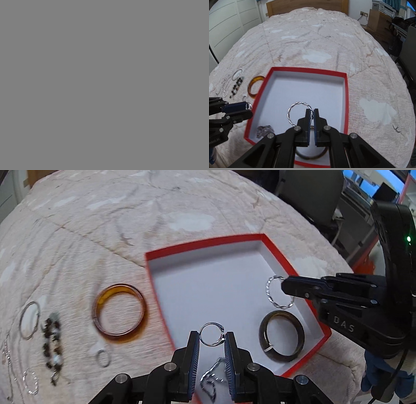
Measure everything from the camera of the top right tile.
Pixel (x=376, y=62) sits 261 millimetres from the camera.
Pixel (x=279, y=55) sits 315 millimetres from the camera.
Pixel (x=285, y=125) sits 167 millimetres from the camera.
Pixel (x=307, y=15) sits 837 millimetres from the camera.
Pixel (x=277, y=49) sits 350 millimetres from the camera.
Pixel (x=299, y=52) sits 317 millimetres from the camera.
